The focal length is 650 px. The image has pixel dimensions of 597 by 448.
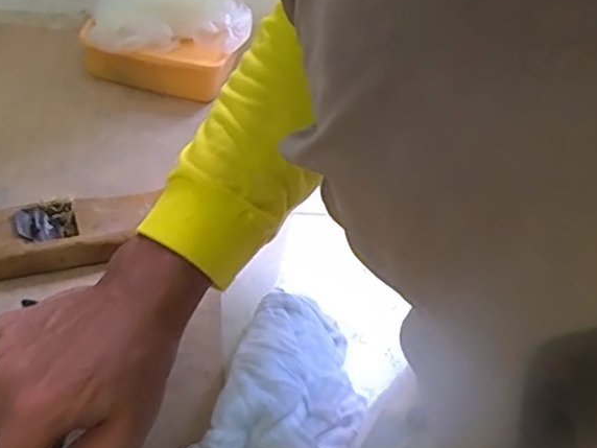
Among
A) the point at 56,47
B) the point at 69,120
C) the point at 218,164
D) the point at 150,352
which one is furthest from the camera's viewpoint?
the point at 56,47

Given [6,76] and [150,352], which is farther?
[6,76]

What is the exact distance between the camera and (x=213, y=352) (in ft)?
1.55

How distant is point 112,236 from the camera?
49.2cm

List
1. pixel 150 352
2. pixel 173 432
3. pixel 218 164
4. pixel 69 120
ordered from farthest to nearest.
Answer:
pixel 69 120, pixel 173 432, pixel 218 164, pixel 150 352

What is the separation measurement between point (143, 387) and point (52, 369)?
4.9cm

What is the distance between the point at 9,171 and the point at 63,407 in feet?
1.05

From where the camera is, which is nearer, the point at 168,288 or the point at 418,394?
the point at 168,288

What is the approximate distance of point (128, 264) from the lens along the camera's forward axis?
36.2 cm

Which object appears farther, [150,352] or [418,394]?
[418,394]

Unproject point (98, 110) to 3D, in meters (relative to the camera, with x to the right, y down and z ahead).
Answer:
(-0.201, -0.115, 0.637)

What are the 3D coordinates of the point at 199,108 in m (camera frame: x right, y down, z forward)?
(-0.101, -0.118, 0.656)

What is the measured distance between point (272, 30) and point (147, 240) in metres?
0.15

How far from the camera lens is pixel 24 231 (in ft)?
1.57

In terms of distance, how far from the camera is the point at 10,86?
2.084 ft

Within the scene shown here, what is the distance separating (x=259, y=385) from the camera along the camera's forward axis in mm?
410

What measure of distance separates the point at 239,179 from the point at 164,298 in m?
0.08

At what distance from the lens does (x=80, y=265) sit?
0.49 metres

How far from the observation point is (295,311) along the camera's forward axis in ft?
1.60

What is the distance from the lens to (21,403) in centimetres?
29.8

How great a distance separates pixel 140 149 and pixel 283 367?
0.28 metres

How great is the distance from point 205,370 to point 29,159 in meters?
0.27

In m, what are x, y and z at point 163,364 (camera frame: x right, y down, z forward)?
(-0.075, 0.078, 0.348)
